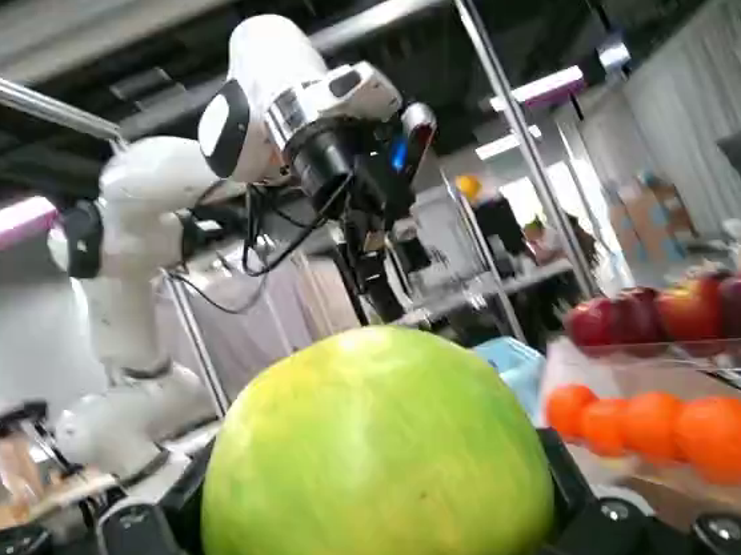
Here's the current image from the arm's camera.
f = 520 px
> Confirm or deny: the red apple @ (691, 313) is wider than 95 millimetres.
No
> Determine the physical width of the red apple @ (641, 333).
roughly 50 millimetres
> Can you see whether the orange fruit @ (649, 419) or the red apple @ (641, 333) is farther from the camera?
The red apple is the farther one.
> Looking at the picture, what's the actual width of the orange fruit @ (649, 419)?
54 millimetres or so.
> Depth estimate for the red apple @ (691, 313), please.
Around 538 millimetres.
